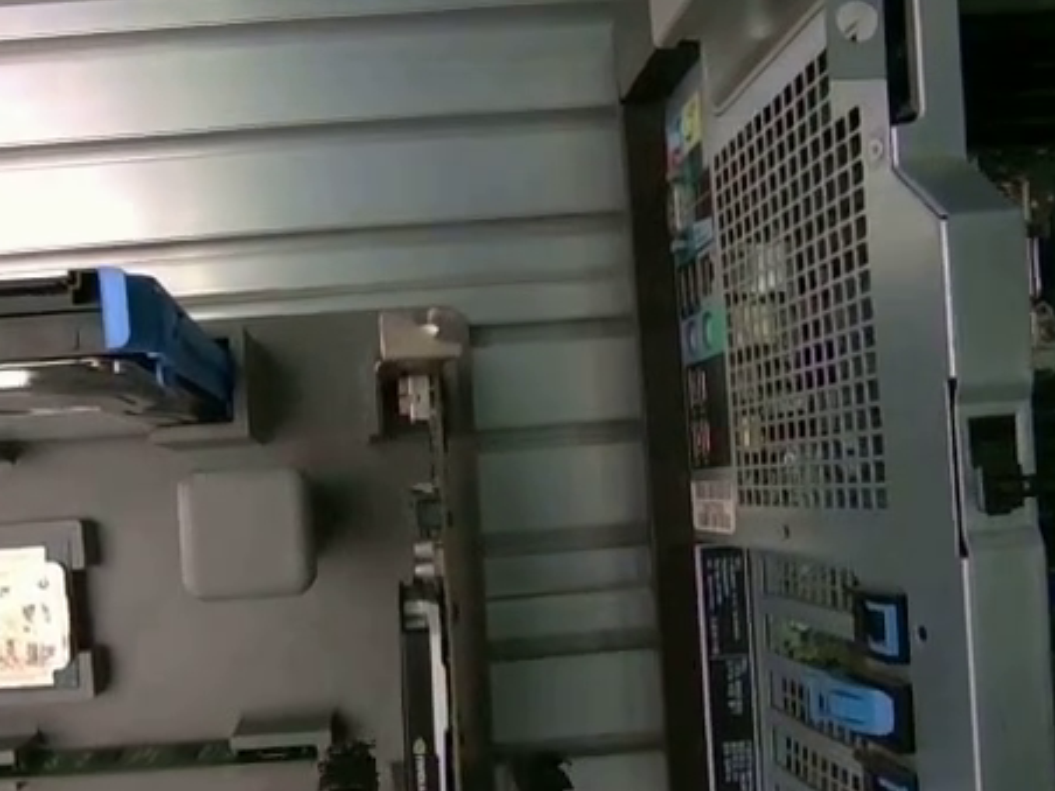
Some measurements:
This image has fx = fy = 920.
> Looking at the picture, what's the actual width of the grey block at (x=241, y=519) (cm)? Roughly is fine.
3 cm.
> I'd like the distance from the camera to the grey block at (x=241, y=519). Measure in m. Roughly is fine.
0.20 m.
